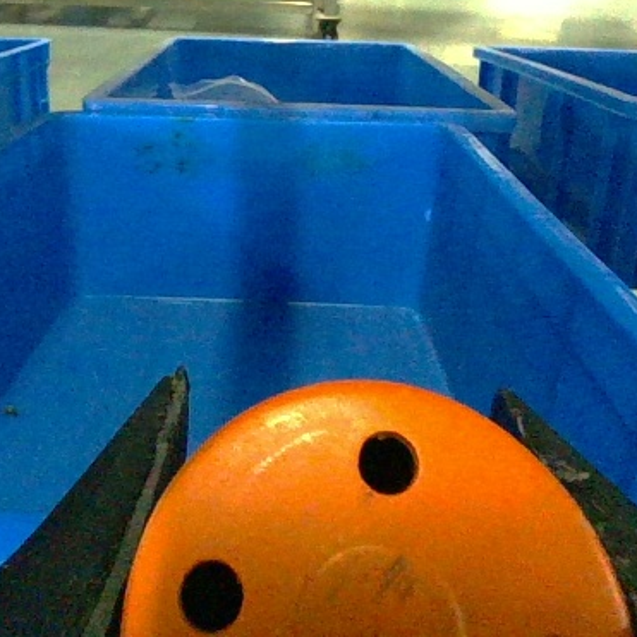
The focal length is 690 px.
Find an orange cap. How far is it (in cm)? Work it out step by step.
Location: (370, 526)
Opposite edges: (157, 508), (577, 508)
Apparent span = 577 - 157 = 420 px
Real span ≈ 4.0 cm
Depth = focal length * real span / apparent span = 690 * 4.0 / 420 = 6.6 cm
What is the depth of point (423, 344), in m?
0.518
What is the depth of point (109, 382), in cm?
47.2
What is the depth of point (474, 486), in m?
0.064
